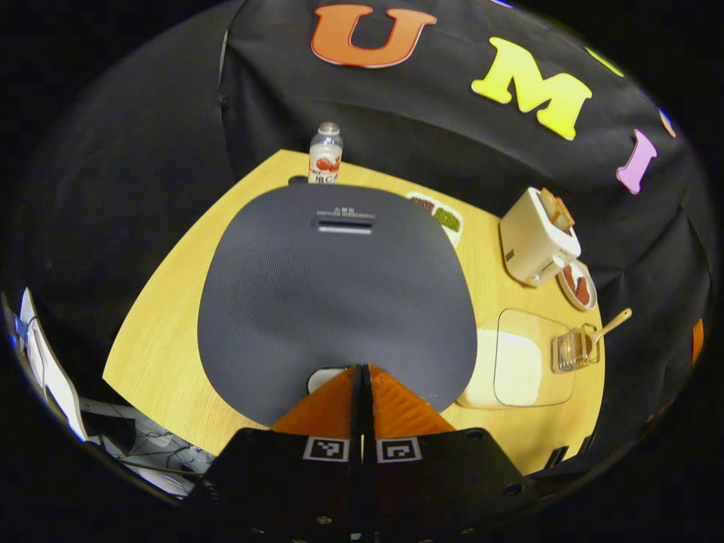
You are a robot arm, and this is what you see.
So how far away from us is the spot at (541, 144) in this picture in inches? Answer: 17.1 in
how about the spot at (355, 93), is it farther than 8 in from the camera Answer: yes
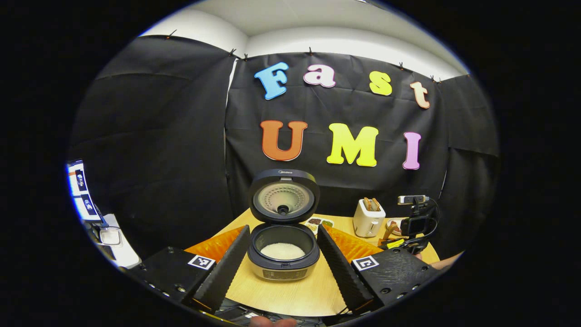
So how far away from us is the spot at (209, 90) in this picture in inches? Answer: 27.6 in
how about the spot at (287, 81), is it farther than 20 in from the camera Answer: yes
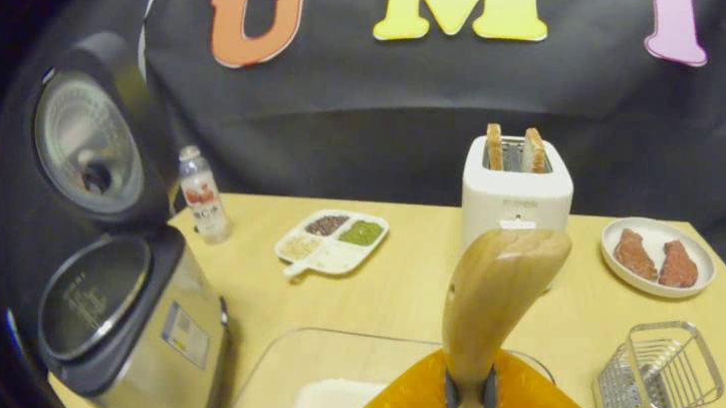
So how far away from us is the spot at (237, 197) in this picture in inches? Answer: 30.5 in
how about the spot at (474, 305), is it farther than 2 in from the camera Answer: yes
